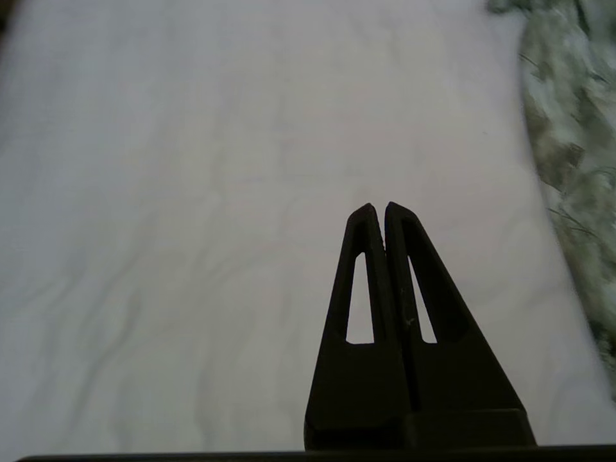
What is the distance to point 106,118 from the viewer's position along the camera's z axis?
0.498 m

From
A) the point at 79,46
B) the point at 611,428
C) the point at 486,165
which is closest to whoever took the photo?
the point at 611,428

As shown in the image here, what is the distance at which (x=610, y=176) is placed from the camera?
12.95 inches

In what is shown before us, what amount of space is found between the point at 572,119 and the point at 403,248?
0.372 meters

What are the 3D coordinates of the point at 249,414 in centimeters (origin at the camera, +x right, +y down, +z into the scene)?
(-4.5, 14.2, 32.5)

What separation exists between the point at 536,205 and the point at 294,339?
241 millimetres

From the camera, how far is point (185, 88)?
499 millimetres

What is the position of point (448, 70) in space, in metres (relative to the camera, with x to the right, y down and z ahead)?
(0.153, -0.175, 0.446)

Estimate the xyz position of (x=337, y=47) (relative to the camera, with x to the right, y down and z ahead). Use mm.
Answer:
(35, -215, 488)

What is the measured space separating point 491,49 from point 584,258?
0.266 m

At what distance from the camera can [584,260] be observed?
30.9 cm

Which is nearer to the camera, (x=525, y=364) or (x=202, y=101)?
(x=525, y=364)

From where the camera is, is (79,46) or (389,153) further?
(79,46)

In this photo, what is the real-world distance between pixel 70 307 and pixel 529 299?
1.296 feet

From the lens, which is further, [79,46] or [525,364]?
[79,46]

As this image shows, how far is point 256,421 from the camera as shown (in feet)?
1.055

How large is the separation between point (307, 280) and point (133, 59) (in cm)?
37.6

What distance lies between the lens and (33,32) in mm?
596

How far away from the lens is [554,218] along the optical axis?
1.105 ft

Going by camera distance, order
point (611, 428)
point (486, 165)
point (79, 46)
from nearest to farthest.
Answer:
point (611, 428)
point (486, 165)
point (79, 46)

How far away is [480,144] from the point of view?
39.5cm

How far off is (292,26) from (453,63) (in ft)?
0.657

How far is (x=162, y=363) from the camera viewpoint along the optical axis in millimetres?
354
